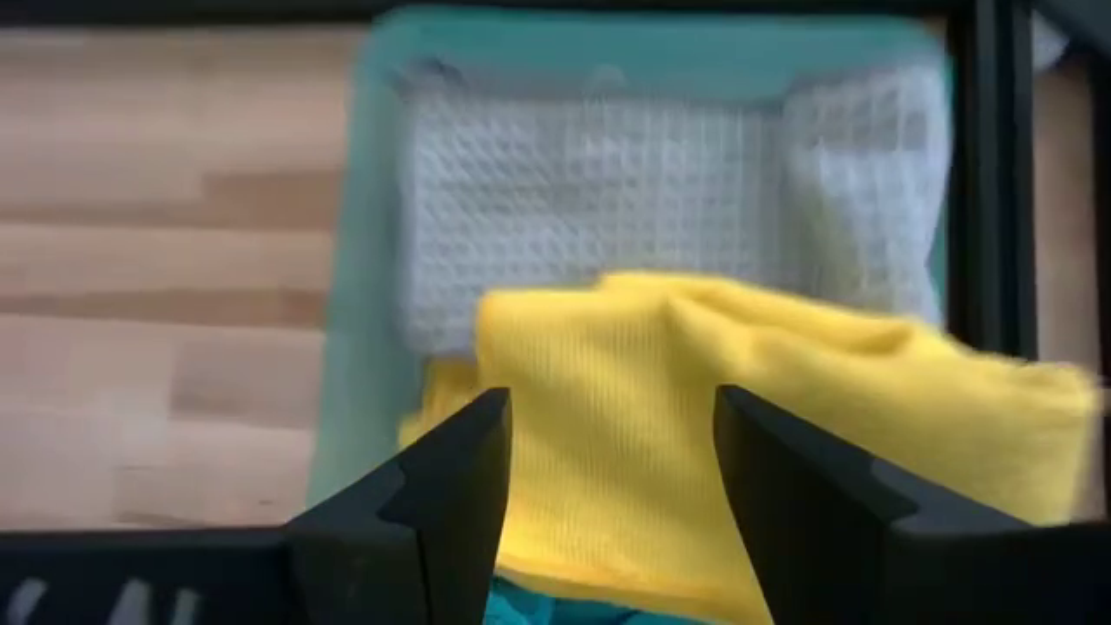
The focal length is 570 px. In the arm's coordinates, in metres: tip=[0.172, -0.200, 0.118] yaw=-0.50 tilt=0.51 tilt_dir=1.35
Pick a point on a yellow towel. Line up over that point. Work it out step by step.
Yellow towel: at (639, 434)
Spot straight below the gripper: (631, 404)
Offset right in the picture ≈ 0.003 m
Offset up in the picture ≈ -0.009 m
Picture right, in the arm's axes = (cos(yaw), sin(yaw)) = (cos(-0.50), sin(-0.50)) = (0.878, -0.479)
Picture up, in the arm's axes = (-sin(yaw), cos(yaw)) = (0.479, 0.878)
Move = offset right * picture right + offset up * picture up = 0.003 * (0.878, -0.479) + (-0.009) * (0.479, 0.878) = (-0.002, -0.009) m
New position = tip + move = (0.172, -0.200) + (-0.002, -0.009) = (0.170, -0.209) m
Length of the move = sqrt((-0.002)^2 + (-0.009)^2) = 0.009 m
Lined up to begin with (within 0.02 m)? 0.009 < 0.02, so yes
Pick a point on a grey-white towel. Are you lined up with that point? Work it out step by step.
Grey-white towel: at (591, 183)
Spot straight below the gripper: (631, 404)
Offset right in the picture ≈ -0.014 m
Offset up in the picture ≈ 0.076 m
Picture right, in the arm's axes = (cos(yaw), sin(yaw)) = (cos(-0.50), sin(-0.50)) = (0.878, -0.479)
Picture up, in the arm's axes = (-sin(yaw), cos(yaw)) = (0.479, 0.878)
Move = offset right * picture right + offset up * picture up = -0.014 * (0.878, -0.479) + 0.076 * (0.479, 0.878) = (0.024, 0.073) m
New position = tip + move = (0.172, -0.200) + (0.024, 0.073) = (0.196, -0.127) m
Length of the move = sqrt(0.024^2 + 0.073^2) = 0.077 m
Lined up (within 0.02 m)? 0.077 >= 0.02, so no
